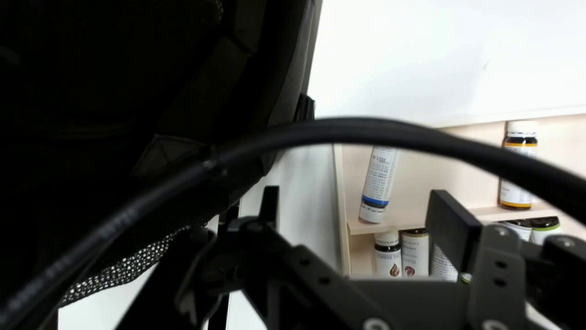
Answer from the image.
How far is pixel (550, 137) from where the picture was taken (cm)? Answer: 30.9cm from the camera.
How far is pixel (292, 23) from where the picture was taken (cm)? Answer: 22.7cm from the camera.
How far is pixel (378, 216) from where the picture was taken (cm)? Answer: 30.7cm from the camera.
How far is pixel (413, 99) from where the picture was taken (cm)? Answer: 31.0cm from the camera.
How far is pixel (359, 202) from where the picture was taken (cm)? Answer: 32.1cm from the camera.
